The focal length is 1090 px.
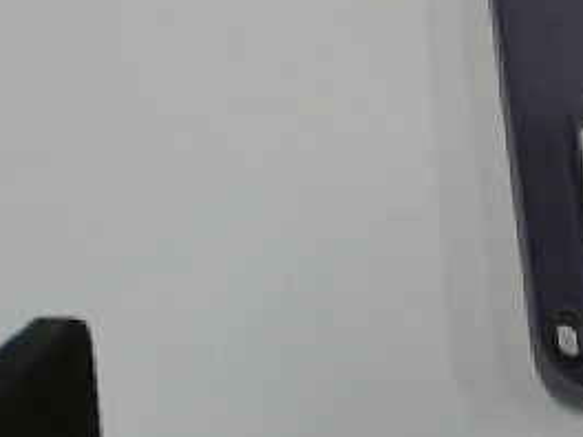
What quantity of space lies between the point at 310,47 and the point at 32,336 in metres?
0.372

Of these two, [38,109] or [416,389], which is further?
[38,109]

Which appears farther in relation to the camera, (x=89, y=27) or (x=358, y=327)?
(x=89, y=27)

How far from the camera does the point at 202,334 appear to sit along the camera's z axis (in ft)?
1.311

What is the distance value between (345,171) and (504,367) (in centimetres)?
10.3

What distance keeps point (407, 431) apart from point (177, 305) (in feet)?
0.316

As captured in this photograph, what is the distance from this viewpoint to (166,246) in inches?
16.64

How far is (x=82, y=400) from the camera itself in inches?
4.69

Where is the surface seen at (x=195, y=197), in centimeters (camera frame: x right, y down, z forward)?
(-3.7, -0.9, 43.4)

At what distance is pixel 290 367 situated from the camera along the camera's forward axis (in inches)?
15.29

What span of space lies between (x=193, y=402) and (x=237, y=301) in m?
0.040

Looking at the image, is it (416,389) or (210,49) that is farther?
(210,49)

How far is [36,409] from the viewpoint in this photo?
10.5cm

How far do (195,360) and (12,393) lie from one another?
11.57 inches

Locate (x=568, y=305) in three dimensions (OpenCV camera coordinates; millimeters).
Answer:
(96, 30, 375)

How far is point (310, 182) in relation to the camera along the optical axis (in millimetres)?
432

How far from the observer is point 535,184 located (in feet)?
1.331

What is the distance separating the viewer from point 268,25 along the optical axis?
48.4cm

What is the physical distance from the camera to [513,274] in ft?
1.306

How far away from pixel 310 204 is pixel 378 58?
0.265 feet

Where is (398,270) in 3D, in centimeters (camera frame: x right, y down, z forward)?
(4.0, 1.9, 40.5)
